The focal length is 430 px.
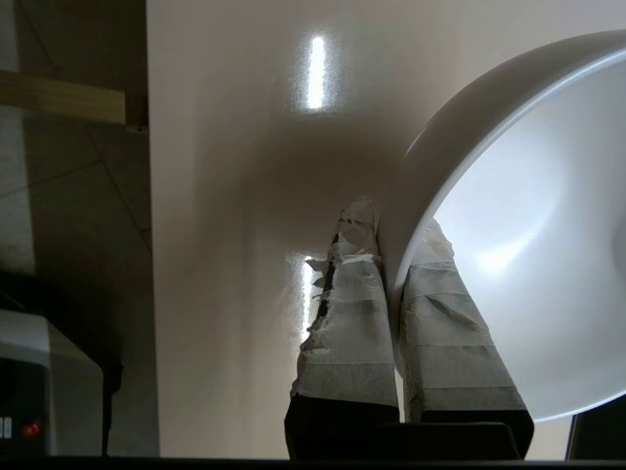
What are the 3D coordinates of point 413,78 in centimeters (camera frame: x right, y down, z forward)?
(5.1, -7.9, 21.0)

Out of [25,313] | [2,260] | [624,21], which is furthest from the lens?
[2,260]

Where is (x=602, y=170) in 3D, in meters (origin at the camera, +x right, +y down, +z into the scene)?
(0.104, -0.023, 0.143)

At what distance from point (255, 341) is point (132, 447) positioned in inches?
45.59

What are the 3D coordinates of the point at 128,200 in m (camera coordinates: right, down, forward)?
(-0.435, -0.082, 1.048)

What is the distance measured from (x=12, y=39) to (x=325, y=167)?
0.88 metres

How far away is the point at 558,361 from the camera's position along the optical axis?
0.16m

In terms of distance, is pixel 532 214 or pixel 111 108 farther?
pixel 111 108

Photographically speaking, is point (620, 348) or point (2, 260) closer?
point (620, 348)

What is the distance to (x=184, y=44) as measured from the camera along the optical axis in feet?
0.59

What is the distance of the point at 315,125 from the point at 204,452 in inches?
7.07

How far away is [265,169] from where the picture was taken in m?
0.20

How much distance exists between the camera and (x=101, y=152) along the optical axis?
1.01 metres

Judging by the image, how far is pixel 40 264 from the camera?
1.02 meters

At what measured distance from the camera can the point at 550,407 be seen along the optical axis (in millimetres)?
155

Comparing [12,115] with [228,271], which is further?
[12,115]

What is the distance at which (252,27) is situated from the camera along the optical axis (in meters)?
0.19

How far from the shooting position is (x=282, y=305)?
217 millimetres

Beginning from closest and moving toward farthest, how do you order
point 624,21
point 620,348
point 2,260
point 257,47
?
point 620,348
point 257,47
point 624,21
point 2,260

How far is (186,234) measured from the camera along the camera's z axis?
19.7cm

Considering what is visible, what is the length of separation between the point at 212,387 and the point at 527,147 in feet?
0.59

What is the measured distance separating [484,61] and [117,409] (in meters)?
1.22

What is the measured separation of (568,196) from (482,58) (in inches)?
4.03
